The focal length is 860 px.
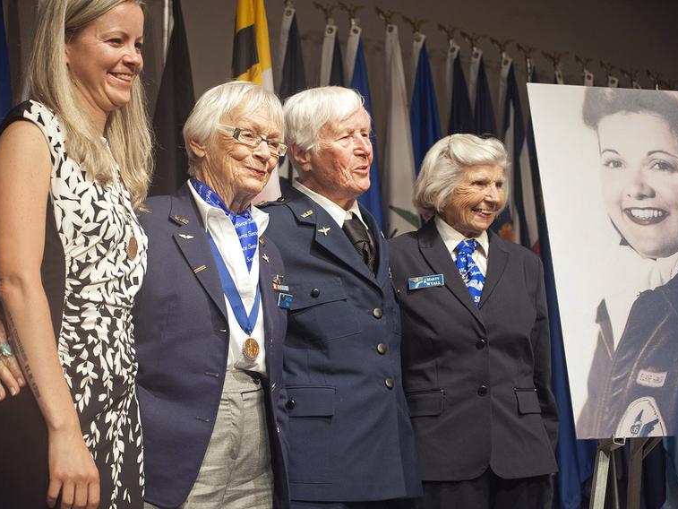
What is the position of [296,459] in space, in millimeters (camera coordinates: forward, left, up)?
(2238, 109, -529)

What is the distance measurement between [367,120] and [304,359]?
812mm

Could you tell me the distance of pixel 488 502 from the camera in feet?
8.25

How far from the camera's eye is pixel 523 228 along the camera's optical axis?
4812mm

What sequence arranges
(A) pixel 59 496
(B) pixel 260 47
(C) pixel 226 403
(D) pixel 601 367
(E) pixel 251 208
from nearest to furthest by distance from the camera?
(A) pixel 59 496 → (C) pixel 226 403 → (E) pixel 251 208 → (D) pixel 601 367 → (B) pixel 260 47

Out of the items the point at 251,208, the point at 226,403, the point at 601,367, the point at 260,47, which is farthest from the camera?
the point at 260,47

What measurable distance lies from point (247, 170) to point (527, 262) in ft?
3.66

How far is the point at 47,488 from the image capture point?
151 centimetres

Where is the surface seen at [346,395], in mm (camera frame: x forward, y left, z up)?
(2309, -19, -377)

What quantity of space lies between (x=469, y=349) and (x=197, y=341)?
0.95 metres

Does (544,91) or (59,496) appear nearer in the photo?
(59,496)

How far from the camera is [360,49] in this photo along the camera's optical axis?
14.6ft

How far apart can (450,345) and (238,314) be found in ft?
2.59

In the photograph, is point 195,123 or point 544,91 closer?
point 195,123

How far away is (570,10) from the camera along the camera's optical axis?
540 cm

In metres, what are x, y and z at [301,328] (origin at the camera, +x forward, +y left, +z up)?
(2.34, 0.10, -0.20)

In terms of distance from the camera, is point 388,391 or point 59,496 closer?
point 59,496

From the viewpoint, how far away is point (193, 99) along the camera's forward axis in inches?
151

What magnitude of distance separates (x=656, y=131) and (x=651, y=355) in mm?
807

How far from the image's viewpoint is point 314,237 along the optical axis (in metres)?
2.47

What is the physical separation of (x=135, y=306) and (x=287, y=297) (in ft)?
1.57

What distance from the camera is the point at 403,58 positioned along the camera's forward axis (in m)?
4.81

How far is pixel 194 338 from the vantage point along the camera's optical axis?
1960mm
